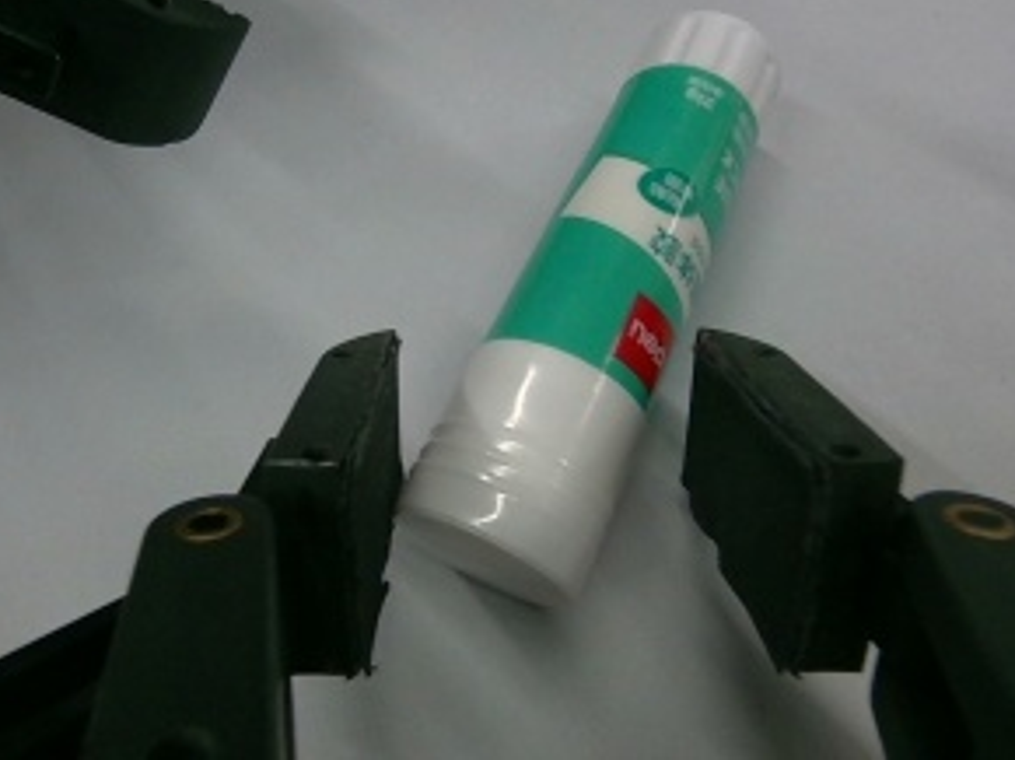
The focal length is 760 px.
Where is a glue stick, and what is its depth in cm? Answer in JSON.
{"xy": [523, 467], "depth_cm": 9.1}
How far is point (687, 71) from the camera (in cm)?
12.1
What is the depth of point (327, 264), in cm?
14.1
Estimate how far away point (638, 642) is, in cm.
10.0
